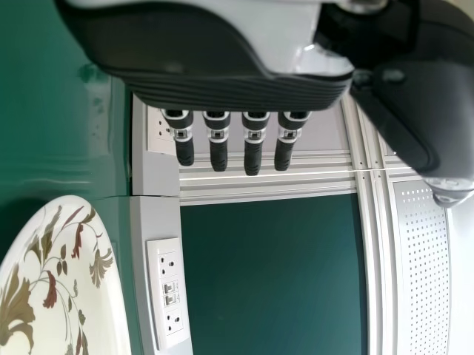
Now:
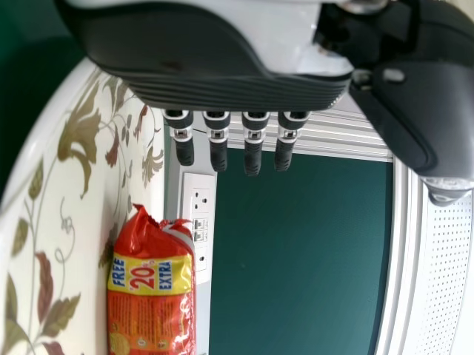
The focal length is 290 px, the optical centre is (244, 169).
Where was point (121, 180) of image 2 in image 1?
[67, 306]
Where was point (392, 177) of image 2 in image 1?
[359, 207]
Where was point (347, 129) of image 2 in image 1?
[307, 168]
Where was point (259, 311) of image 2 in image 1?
out of view
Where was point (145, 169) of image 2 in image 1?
[95, 272]
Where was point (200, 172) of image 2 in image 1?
[163, 237]
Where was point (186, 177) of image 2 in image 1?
[149, 245]
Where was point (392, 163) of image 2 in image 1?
[356, 194]
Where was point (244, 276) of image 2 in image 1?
[222, 327]
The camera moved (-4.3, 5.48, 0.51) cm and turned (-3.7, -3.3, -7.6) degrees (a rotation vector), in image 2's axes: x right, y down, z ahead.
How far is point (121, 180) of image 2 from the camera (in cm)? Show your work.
Same point in image 1: (67, 306)
Lens distortion: too large to triangulate
Depth ~ 15.2 cm
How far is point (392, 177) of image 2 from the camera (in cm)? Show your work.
Same point in image 1: (359, 207)
Lens distortion: too large to triangulate
Depth ~ 51.1 cm
